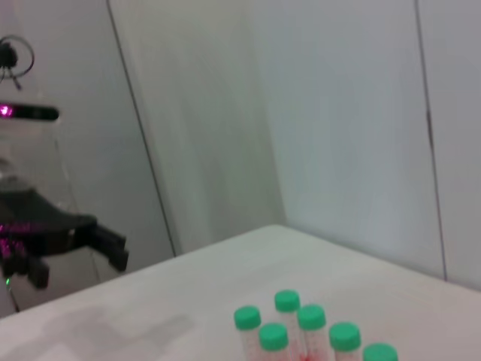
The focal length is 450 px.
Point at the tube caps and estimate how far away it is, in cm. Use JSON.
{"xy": [300, 323], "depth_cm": 38.6}
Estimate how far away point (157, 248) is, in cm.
188.0
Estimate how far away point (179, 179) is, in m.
1.628
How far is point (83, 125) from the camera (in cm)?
172.8
